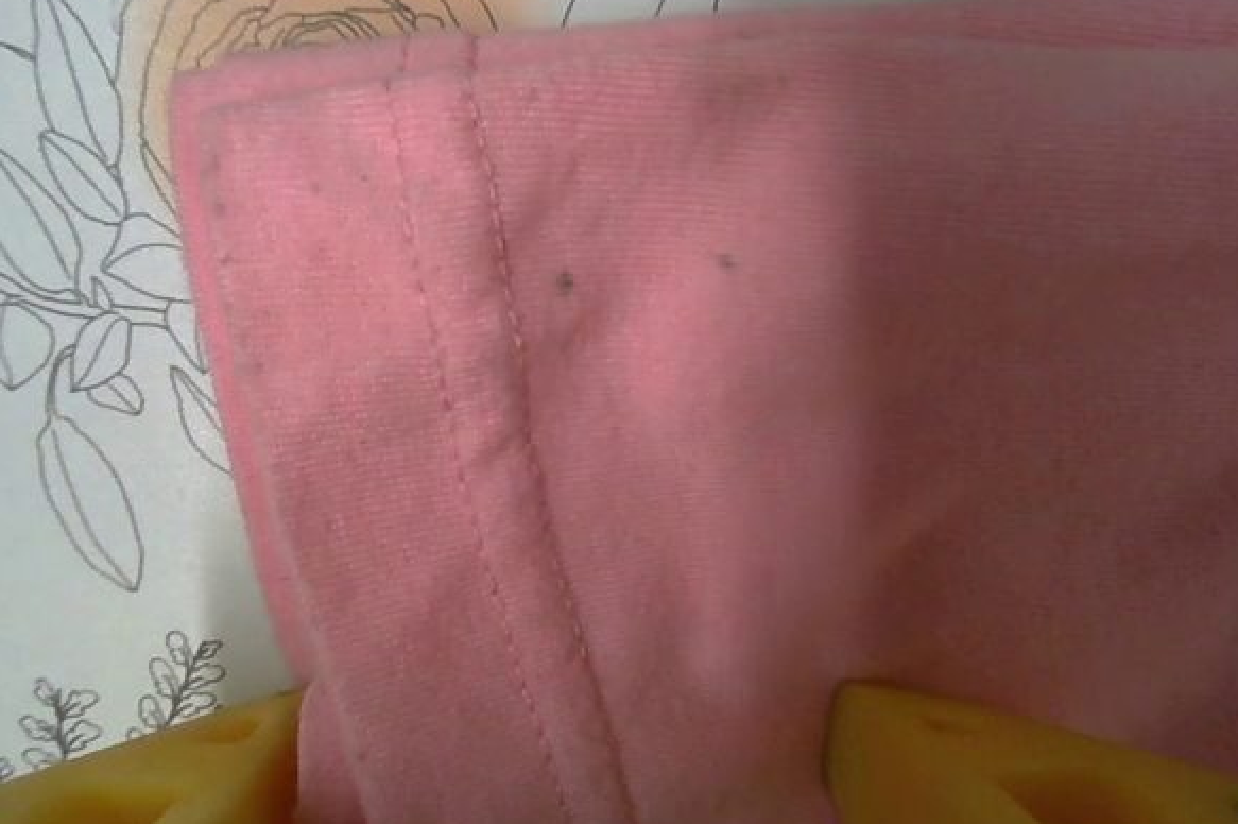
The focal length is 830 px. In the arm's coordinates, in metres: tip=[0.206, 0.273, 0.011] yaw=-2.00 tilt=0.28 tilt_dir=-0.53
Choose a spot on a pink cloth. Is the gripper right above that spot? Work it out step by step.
Pink cloth: pixel (689, 372)
Going straight down, the gripper lands at: (590, 725)
Gap right in the picture ≈ 0.009 m
Gap up in the picture ≈ 0.040 m
Picture right, in the arm's axes = (cos(yaw), sin(yaw)) = (cos(-2.00), sin(-2.00)) = (-0.416, -0.909)
Picture up, in the arm's axes = (-sin(yaw), cos(yaw)) = (0.909, -0.416)
Move = gap right · picture right + gap up · picture up = 0.009 · (-0.416, -0.909) + 0.040 · (0.909, -0.416) = (0.033, -0.025) m
Target = tip + move = (0.206, 0.273) + (0.033, -0.025) = (0.239, 0.248) m
Distance to move = √(0.033² + (-0.025)²) = 0.041 m
Lined up (within 0.02 m)? 0.041 ≥ 0.02, so no
